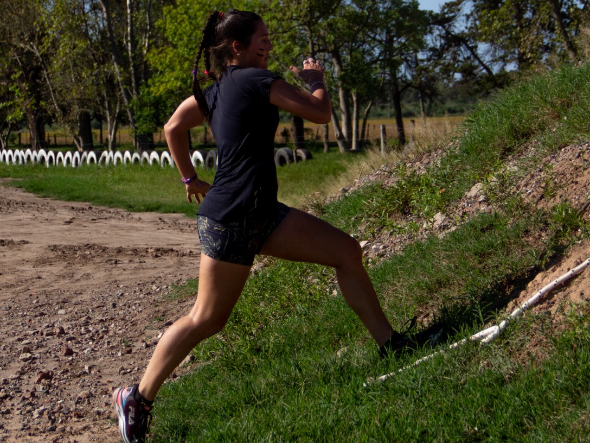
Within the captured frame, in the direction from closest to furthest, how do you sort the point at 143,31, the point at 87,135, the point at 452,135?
the point at 452,135 → the point at 143,31 → the point at 87,135

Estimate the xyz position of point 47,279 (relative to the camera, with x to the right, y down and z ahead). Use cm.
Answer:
(-302, 72, 938)

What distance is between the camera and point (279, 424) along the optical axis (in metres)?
3.72

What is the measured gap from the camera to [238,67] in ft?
12.6

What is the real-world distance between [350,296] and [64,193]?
19142mm

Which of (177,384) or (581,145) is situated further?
(581,145)

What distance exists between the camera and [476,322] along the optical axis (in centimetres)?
425

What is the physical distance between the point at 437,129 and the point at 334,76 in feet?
87.3

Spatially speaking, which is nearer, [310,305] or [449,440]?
[449,440]

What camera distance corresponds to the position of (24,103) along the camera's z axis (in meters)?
37.3

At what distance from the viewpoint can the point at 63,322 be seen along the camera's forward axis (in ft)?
23.0

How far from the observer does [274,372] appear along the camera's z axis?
449 centimetres

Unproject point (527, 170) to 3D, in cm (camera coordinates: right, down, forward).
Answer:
(178, -40, 625)

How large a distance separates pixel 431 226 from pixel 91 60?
29.6 m

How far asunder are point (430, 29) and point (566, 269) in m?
39.8

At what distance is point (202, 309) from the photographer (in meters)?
3.73

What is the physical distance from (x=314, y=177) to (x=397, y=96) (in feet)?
82.0

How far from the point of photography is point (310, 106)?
356 centimetres

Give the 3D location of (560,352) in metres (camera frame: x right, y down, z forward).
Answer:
(1.14, 0.56, 3.56)

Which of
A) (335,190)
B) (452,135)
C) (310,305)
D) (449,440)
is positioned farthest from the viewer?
(335,190)

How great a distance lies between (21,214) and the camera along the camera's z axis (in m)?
17.4

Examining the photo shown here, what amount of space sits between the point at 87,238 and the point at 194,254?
3.11 m

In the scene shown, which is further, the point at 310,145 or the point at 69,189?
the point at 310,145
